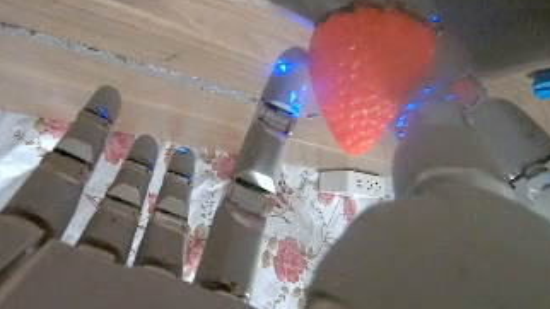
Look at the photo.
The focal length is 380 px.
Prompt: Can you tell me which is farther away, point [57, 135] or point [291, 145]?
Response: Point [291, 145], it's more distant.

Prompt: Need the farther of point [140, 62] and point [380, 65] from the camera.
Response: It's point [140, 62].

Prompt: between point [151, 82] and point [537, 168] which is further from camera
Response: My answer is point [151, 82].

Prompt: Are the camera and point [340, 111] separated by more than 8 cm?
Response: yes

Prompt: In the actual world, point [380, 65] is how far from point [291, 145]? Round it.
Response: Best guess: 47 cm.

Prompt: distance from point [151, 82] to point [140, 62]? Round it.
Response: They're about 5 cm apart.

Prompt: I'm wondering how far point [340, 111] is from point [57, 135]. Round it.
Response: 46 cm

